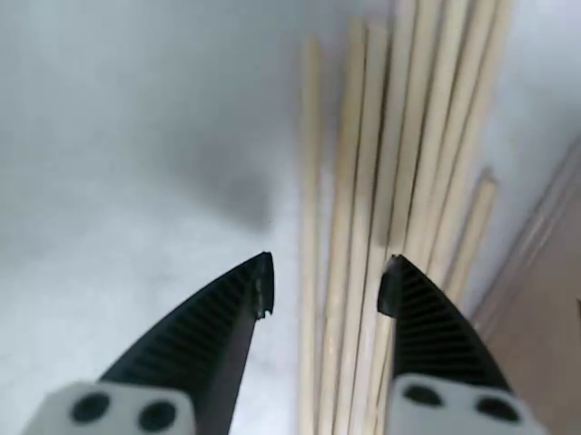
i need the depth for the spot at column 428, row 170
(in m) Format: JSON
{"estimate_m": 0.141}

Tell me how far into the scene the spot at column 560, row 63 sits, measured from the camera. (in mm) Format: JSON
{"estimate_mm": 139}

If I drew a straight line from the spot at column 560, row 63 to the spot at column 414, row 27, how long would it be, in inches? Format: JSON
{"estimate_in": 2.2}

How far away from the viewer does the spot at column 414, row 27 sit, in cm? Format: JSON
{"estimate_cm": 12.7}

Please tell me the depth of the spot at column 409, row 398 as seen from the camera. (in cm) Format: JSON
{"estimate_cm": 7.8}

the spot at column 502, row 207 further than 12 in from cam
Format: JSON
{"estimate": false}

